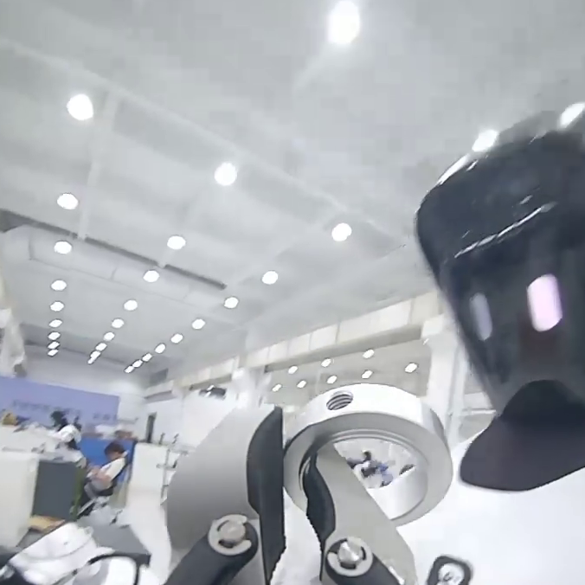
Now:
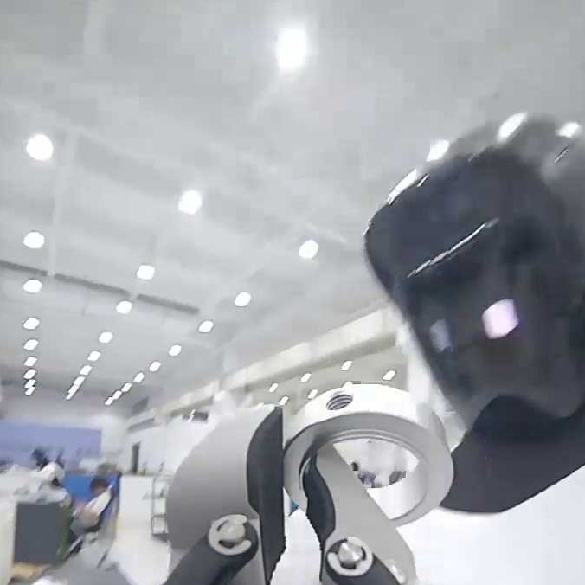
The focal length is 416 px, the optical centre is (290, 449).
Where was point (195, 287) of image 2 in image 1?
[223, 262]
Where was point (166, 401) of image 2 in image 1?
[185, 375]
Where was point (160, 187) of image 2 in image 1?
[196, 158]
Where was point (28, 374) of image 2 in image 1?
[53, 335]
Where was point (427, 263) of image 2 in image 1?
[475, 244]
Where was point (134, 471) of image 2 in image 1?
[149, 440]
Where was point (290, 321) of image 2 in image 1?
[316, 304]
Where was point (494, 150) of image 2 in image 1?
[555, 134]
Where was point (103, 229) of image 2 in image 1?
[137, 196]
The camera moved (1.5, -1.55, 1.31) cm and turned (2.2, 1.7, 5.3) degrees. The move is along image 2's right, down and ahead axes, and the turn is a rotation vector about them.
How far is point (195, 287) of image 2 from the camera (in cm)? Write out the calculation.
In image 1: (223, 262)
Lens distortion: small
Without the rotation = (223, 262) rotated by (-2.2, -1.7, -5.3) degrees = (195, 287)
Parallax in x = 195 − 195 = 0 px, too small to triangulate
Depth by eye ≈ 702.8 cm
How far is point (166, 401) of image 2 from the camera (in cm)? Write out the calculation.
In image 1: (185, 375)
Lens distortion: small
Without the rotation = (185, 375) rotated by (-2.2, -1.7, -5.3) degrees = (167, 401)
Parallax in x = 167 − 166 = 1 px, too small to triangulate
Depth by eye ≈ 849.0 cm
